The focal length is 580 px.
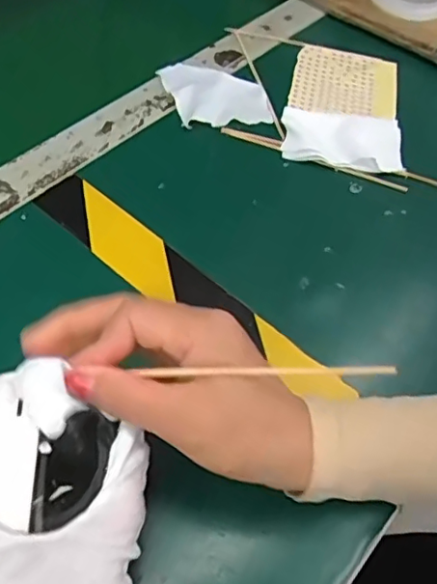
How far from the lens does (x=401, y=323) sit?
2.300 ft

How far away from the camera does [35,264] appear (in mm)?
369

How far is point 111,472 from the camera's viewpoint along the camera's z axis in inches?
9.46

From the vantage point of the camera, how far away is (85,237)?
0.383m

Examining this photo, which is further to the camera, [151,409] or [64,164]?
[64,164]

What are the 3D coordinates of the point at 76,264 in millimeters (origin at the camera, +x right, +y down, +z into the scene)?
(-91, -18, 372)

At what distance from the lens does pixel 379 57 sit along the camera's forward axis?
53.5cm

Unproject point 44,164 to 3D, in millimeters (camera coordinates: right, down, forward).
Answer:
(-127, -93, 421)

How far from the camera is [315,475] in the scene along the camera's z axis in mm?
254

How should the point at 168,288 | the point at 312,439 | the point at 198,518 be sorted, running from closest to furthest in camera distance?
1. the point at 312,439
2. the point at 198,518
3. the point at 168,288

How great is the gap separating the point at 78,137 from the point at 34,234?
101 mm

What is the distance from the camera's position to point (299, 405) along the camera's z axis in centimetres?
25.3

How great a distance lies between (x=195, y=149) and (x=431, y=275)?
0.339 metres

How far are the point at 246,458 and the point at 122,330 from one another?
0.075 metres

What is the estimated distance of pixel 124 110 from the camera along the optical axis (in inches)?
18.17

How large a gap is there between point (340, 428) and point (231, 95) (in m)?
0.308

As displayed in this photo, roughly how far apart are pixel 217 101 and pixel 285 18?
16.9 centimetres

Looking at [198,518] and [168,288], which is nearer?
[198,518]

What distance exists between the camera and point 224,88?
0.471 m

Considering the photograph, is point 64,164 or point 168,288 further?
point 64,164

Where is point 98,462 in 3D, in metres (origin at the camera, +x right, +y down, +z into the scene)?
(-0.050, 0.071, 0.243)

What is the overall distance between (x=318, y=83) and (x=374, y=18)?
11.4 centimetres

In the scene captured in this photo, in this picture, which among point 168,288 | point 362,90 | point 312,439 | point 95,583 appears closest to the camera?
point 95,583
